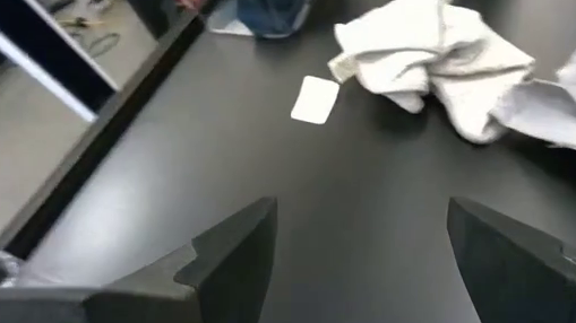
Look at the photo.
1. How much reach is still needed along the approach axis to get level with the cloth seen at (x=421, y=46)?
241 mm
2. How much reach is still needed along the approach axis to get level with the small white card seen at (x=310, y=111)?
274 mm
3. What's the left-right and up-down distance between where the gripper is pointing and the cloth seen at (x=421, y=46)?
Right: 70 mm, up: 28 mm
